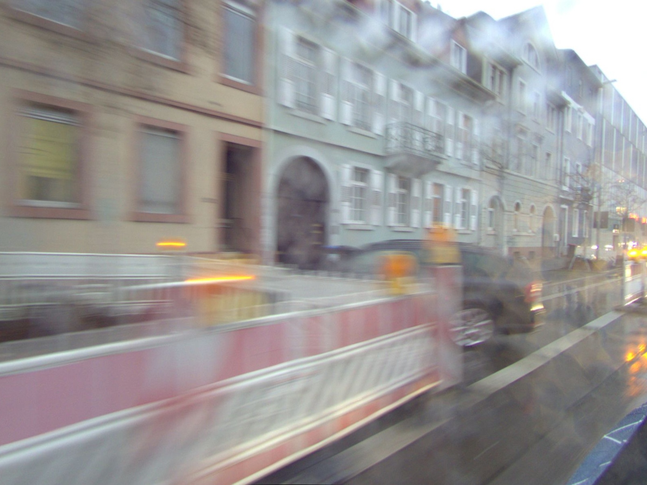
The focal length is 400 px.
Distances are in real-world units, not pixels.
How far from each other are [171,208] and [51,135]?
6.01m

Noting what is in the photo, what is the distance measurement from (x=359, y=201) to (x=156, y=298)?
9369mm

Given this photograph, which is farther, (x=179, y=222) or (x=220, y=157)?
(x=220, y=157)

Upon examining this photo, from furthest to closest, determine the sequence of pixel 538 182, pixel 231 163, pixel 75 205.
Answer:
pixel 538 182, pixel 231 163, pixel 75 205

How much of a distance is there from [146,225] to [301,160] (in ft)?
17.9

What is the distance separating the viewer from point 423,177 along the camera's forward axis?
1745 cm

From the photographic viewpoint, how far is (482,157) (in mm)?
21504

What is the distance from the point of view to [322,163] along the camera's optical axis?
514 inches

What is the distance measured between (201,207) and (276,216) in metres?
2.63

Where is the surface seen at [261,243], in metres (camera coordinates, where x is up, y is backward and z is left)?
(-0.02, -11.38, 1.78)

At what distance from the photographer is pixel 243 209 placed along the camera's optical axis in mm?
11627

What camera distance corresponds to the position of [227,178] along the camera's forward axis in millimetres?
11705

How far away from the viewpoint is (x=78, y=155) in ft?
26.6

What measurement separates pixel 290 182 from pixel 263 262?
102 inches

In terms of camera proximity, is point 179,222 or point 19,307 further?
point 179,222

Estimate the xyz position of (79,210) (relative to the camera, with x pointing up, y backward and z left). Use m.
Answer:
(0.63, -7.93, 5.03)

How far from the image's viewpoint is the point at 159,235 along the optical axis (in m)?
9.23

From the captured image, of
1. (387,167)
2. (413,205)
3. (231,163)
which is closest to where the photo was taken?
(231,163)

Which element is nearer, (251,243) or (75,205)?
(75,205)

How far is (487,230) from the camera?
2253 centimetres

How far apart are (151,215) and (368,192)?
27.2ft

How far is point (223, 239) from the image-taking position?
38.5 feet

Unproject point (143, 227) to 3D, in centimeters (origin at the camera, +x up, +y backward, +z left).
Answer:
(34, -896, 414)
